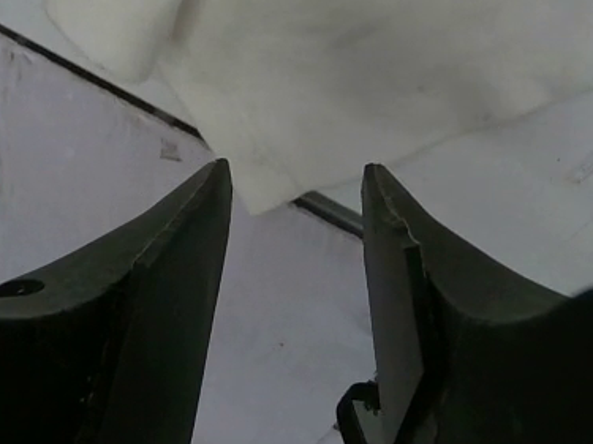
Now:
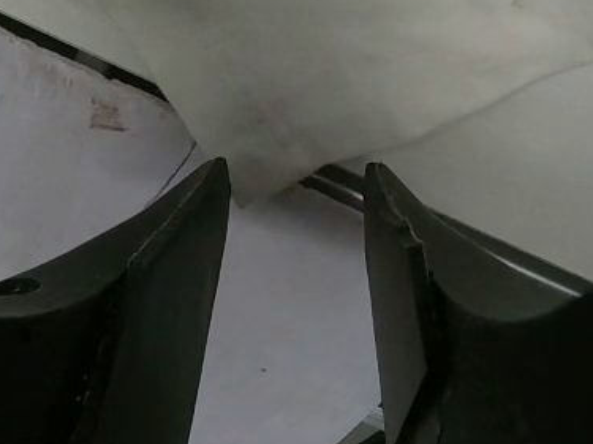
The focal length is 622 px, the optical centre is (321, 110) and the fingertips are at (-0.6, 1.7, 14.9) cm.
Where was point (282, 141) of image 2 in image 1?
[275, 173]
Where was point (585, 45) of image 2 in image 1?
[469, 117]
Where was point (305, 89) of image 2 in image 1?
[288, 140]
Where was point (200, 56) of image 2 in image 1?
[223, 116]
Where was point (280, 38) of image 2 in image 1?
[270, 106]
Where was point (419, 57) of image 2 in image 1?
[359, 122]
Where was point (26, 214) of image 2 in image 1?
[121, 214]
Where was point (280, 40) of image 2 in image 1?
[270, 107]
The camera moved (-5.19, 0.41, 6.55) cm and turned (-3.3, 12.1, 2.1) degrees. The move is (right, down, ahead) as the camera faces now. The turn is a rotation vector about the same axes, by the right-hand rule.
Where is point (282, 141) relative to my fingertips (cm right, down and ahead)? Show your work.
Same point in image 1: (275, 173)
Lens distortion: small
With the camera's turn undone = (275, 173) rotated by (3.3, -12.1, -2.1) degrees = (141, 143)
Disparity in x = 141 - 282 = -141 px
Pixels from centre = 141 - 321 = -180 px
Depth = (focal length * move right - pixels from centre * move ahead) / disparity = (622 * (-5.19) - (-180) * 6.55) / (-141) = (-3228.18 - (-1179)) / (-141) = -2049.18 / (-141) = 14.5 cm
Right of the camera = (x - centre x) * depth / focal length = (282 - 321) * 14.5 / 622 = -0.9 cm
Down from the camera = (y - centre y) * depth / focal length = (141 - 110) * 14.5 / 622 = 0.7 cm
Offset = (right, down, depth) - fingertips = (-0.9, 0.7, 14.5) - (-0.6, 1.7, 14.9) = (-0.3, -1.0, -0.4) cm
Between the fingers? yes
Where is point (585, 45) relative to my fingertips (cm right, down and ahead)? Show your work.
Same point in image 1: (469, 117)
Lens distortion: small
With the camera's turn undone = (469, 117) rotated by (3.3, -12.1, -2.1) degrees = (335, 78)
Disparity in x = 335 - 585 = -250 px
Pixels from centre = 335 - 321 = 14 px
Depth = (focal length * move right - pixels from centre * move ahead) / disparity = (622 * (-5.19) - 14 * 6.55) / (-250) = (-3228.18 - 91.7) / (-250) = -3319.88 / (-250) = 13.3 cm
Right of the camera = (x - centre x) * depth / focal length = (585 - 321) * 13.3 / 622 = 5.6 cm
Down from the camera = (y - centre y) * depth / focal length = (45 - 110) * 13.3 / 622 = -1.4 cm
Offset = (right, down, depth) - fingertips = (5.6, -1.4, 13.3) - (-0.6, 1.7, 14.9) = (6.2, -3.1, -1.6) cm
Between the fingers? no
